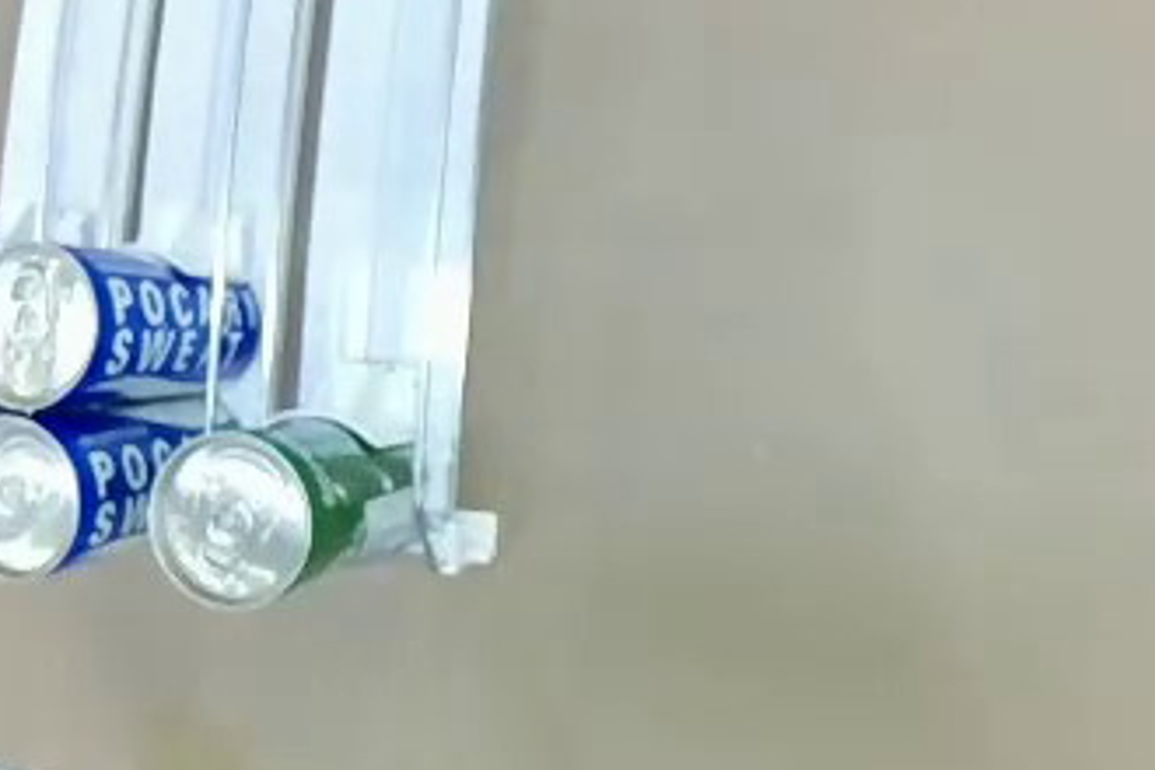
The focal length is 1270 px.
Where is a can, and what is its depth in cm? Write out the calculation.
Location: (253, 509)
Edge pixels: (267, 429), (299, 583)
Size in the image = sqrt((299 - 267)**2 + (583 - 429)**2) = 157 px
True size ~ 4.5 cm
Distance from the camera = focal length * true size / size in the image = 1270 * 4.5 / 157 = 36.4 cm
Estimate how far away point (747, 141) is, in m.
0.46
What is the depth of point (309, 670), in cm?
50.7
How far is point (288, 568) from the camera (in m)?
0.35
